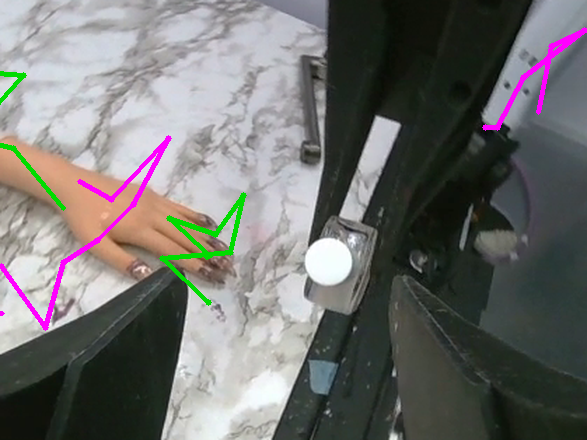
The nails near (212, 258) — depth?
It's roughly 52.3 cm from the lens.
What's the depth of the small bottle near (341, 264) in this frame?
Roughly 17.4 cm.
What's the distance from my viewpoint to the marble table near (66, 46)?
It's 69.5 cm away.
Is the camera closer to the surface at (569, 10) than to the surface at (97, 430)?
no
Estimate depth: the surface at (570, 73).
Its depth is about 76.9 cm.
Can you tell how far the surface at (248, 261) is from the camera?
It's about 54.9 cm away.
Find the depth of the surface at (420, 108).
About 19.5 cm.
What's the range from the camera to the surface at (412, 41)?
It's 21.0 cm away.
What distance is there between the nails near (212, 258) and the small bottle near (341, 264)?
It's about 36.1 cm.
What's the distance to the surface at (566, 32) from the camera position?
Estimated at 47.3 cm.
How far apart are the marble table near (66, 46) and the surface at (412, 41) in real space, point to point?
I get 60.6 cm.
